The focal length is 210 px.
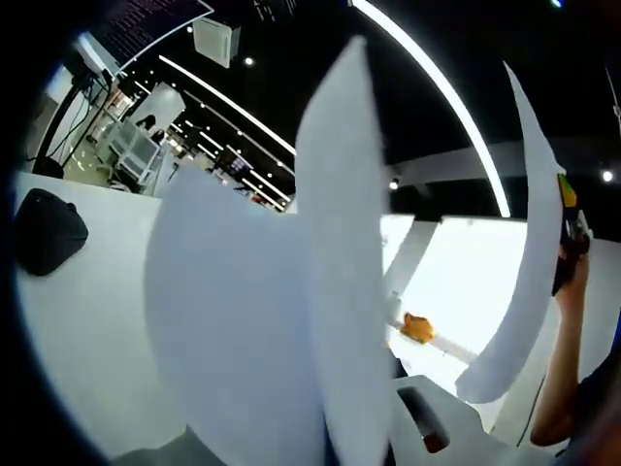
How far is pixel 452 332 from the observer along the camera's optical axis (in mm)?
2052

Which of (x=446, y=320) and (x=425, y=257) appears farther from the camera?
(x=425, y=257)

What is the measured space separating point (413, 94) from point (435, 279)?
2546 millimetres

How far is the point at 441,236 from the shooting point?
310.1cm

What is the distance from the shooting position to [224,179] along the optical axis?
2956mm

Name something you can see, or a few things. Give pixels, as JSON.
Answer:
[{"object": "white table", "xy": [78, 330]}, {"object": "black mouse", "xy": [44, 233]}]

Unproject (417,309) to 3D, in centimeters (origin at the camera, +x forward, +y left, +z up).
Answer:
(269.7, -132.2, -111.8)

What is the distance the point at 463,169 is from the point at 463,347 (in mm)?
2244

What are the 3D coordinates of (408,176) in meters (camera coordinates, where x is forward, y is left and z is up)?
(3.045, -1.280, 0.932)

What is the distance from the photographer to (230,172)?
2.927 meters

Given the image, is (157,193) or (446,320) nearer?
(157,193)

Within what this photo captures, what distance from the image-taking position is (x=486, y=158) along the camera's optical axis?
142.1 cm

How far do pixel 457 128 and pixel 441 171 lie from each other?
81.8 centimetres

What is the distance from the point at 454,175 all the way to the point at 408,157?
0.729m

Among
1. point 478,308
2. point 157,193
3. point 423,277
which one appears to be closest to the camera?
point 157,193

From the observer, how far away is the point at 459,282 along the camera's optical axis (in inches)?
94.40

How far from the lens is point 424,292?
278.1 cm

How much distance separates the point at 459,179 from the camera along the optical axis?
2.331 metres
